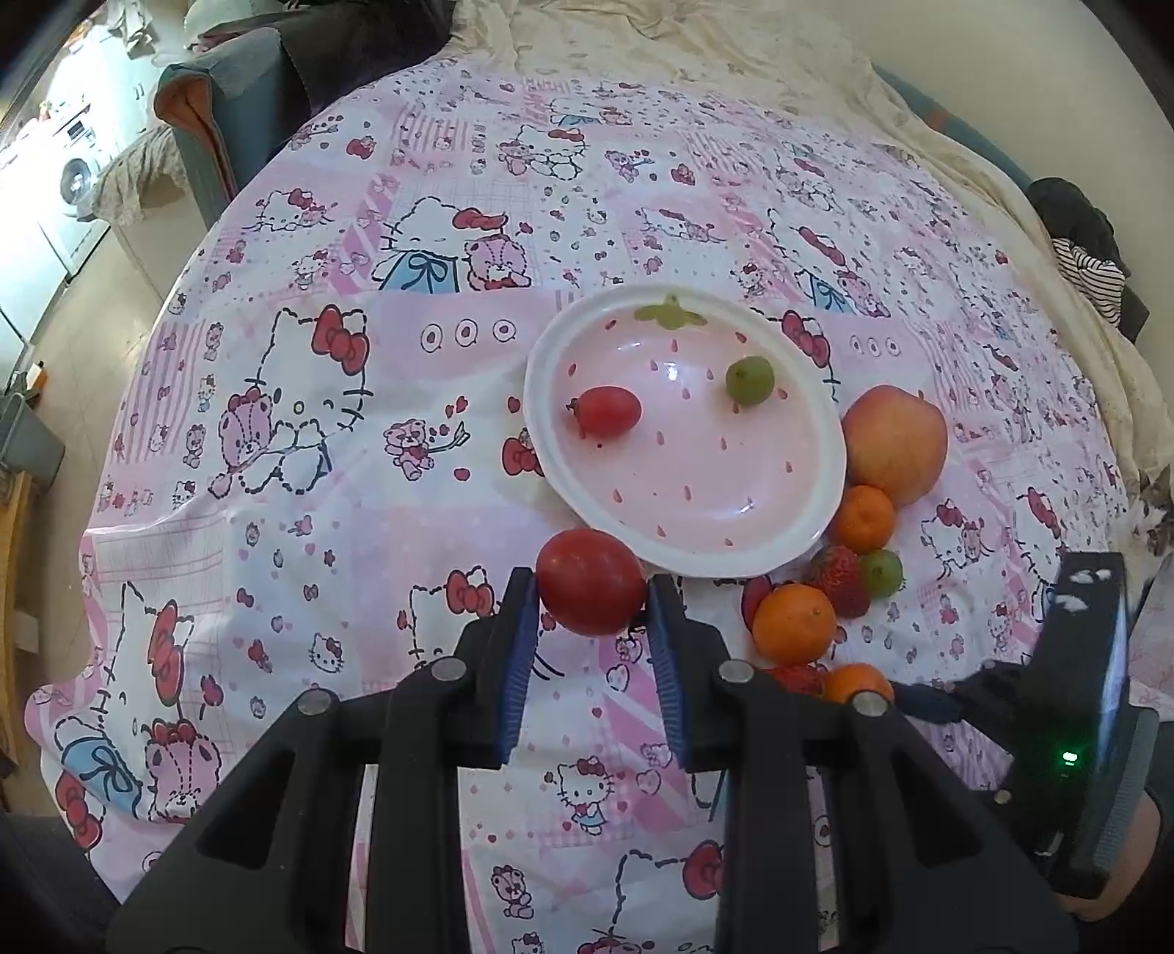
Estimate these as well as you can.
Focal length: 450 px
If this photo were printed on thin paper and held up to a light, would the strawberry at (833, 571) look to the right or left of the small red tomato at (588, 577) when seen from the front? right
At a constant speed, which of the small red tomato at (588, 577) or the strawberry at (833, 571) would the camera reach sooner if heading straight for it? the small red tomato
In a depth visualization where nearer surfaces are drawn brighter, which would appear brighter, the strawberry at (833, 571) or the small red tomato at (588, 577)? the small red tomato
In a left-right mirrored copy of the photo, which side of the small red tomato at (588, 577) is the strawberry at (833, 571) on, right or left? left
